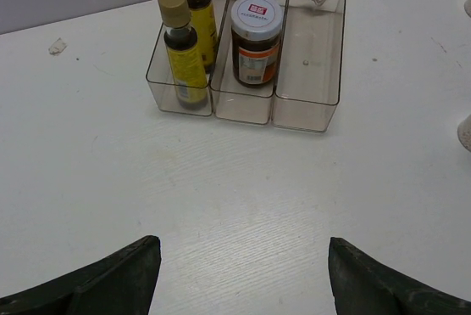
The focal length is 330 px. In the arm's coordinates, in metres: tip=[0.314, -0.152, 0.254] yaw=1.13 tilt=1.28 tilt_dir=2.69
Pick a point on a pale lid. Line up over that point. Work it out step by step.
Pale lid: at (257, 19)
Where the gripper would land: (240, 304)
Gap right in the picture ≈ 0.012 m
Gap up in the picture ≈ 0.307 m
Picture right, in the arm's axes = (cos(yaw), sin(yaw)) = (cos(1.13), sin(1.13)) = (0.427, 0.904)
Picture up, in the arm's axes = (-sin(yaw), cos(yaw)) = (-0.904, 0.427)
Move = gap right * picture right + gap up * picture up = 0.012 * (0.427, 0.904) + 0.307 * (-0.904, 0.427) = (-0.272, 0.142) m
Target = tip + move = (0.314, -0.152) + (-0.272, 0.142) = (0.042, -0.010) m
Length of the move = sqrt((-0.272)^2 + 0.142^2) = 0.307 m
Already lined up (within 0.02 m)? 0.307 >= 0.02, so no
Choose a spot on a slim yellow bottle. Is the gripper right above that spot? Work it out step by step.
Slim yellow bottle: at (180, 38)
Where the gripper would land: (240, 304)
Gap right in the picture ≈ -0.070 m
Gap up in the picture ≈ 0.257 m
Picture right, in the arm's axes = (cos(yaw), sin(yaw)) = (cos(1.13), sin(1.13)) = (0.427, 0.904)
Picture up, in the arm's axes = (-sin(yaw), cos(yaw)) = (-0.904, 0.427)
Move = gap right * picture right + gap up * picture up = -0.070 * (0.427, 0.904) + 0.257 * (-0.904, 0.427) = (-0.262, 0.046) m
Target = tip + move = (0.314, -0.152) + (-0.262, 0.046) = (0.052, -0.106) m
Length of the move = sqrt((-0.262)^2 + 0.046^2) = 0.266 m
Lined up (within 0.02 m)? 0.266 >= 0.02, so no
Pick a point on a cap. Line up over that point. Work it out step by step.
Cap: at (179, 19)
Where the gripper would land: (240, 304)
Gap right in the picture ≈ -0.068 m
Gap up in the picture ≈ 0.256 m
Picture right, in the arm's axes = (cos(yaw), sin(yaw)) = (cos(1.13), sin(1.13)) = (0.427, 0.904)
Picture up, in the arm's axes = (-sin(yaw), cos(yaw)) = (-0.904, 0.427)
Move = gap right * picture right + gap up * picture up = -0.068 * (0.427, 0.904) + 0.256 * (-0.904, 0.427) = (-0.260, 0.048) m
Target = tip + move = (0.314, -0.152) + (-0.260, 0.048) = (0.054, -0.104) m
Length of the move = sqrt((-0.260)^2 + 0.048^2) = 0.264 m
Already lined up (within 0.02 m)? 0.264 >= 0.02, so no
